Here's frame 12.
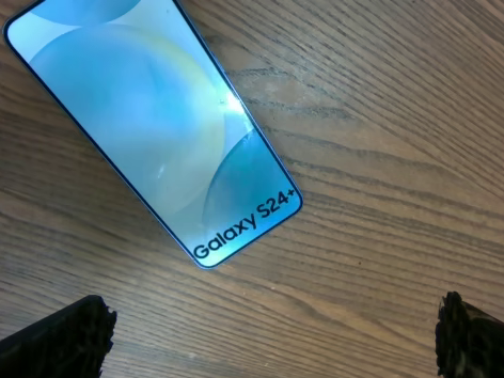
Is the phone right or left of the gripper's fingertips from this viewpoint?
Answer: Left.
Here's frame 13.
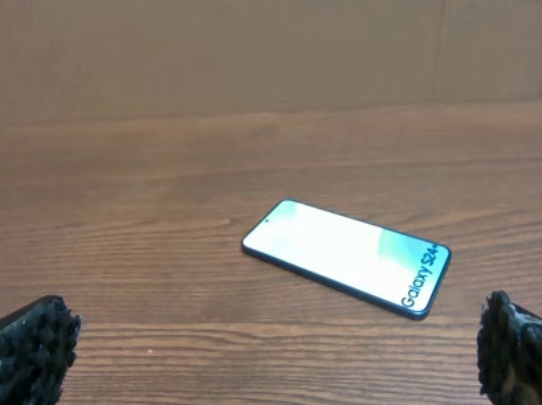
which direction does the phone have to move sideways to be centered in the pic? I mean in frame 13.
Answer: Left.
